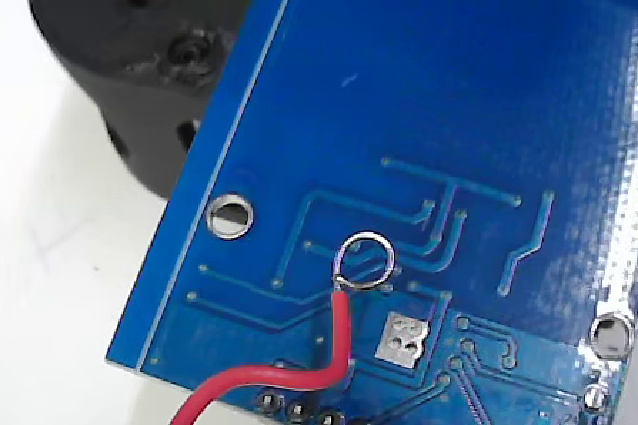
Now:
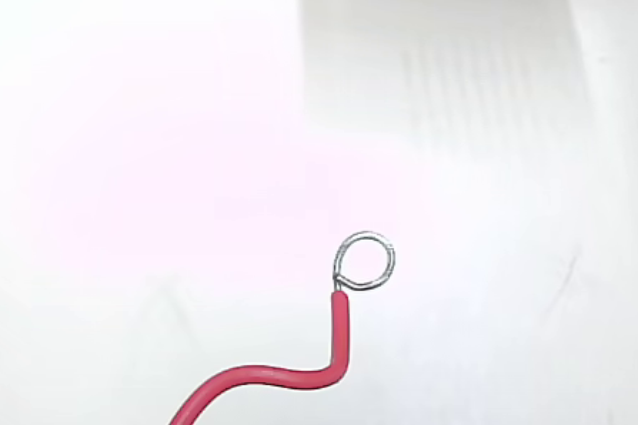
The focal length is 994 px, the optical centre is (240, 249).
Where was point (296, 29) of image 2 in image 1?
[141, 414]
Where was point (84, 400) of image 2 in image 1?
out of view
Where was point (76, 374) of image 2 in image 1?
out of view
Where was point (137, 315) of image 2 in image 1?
out of view
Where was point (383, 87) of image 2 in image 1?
out of view
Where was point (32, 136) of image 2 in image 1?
out of view
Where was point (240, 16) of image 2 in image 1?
[89, 372]
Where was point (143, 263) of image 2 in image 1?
out of view
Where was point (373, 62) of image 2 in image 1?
out of view
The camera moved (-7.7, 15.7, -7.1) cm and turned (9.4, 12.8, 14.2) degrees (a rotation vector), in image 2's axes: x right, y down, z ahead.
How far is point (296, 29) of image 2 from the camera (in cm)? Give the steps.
Match in image 1: (141, 414)
Lens distortion: too large to triangulate
Depth: about 29.3 cm
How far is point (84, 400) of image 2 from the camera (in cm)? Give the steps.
Match in image 1: out of view, so can't triangulate
Depth: about 24.5 cm
